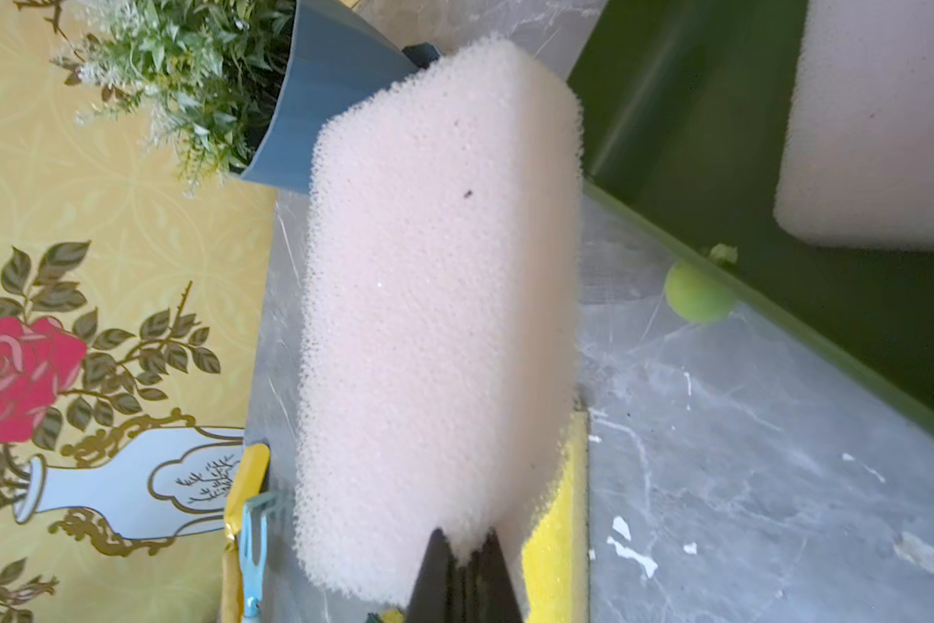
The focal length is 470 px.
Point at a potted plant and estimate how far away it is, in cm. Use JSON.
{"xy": [220, 42], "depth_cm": 27.1}
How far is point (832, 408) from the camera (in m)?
0.164
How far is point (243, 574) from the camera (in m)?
0.454
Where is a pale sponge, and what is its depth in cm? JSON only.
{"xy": [446, 181], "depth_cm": 10.2}
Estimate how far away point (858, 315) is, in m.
0.162
